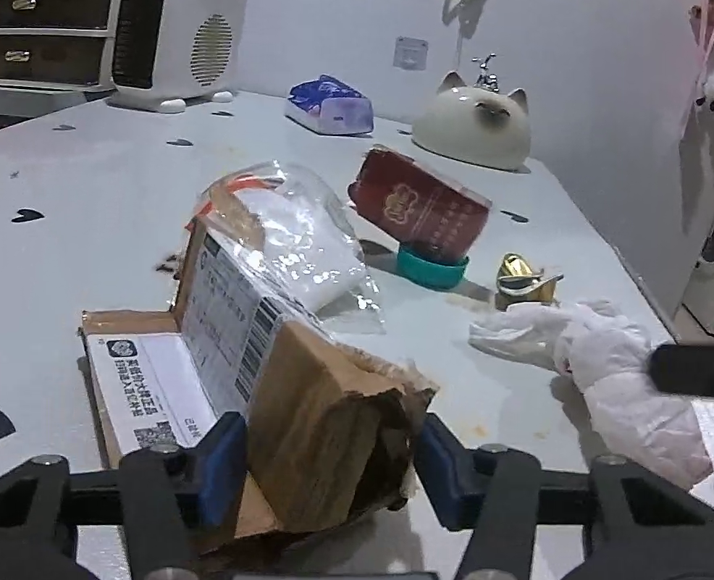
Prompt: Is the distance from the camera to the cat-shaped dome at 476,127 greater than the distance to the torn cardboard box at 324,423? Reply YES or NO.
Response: YES

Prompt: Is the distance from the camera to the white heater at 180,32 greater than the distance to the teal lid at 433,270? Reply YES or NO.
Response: YES

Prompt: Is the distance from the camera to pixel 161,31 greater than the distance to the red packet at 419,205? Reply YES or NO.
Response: YES

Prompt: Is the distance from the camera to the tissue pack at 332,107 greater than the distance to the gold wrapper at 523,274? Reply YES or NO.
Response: YES

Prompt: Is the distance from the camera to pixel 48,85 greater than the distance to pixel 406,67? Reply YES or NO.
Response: NO

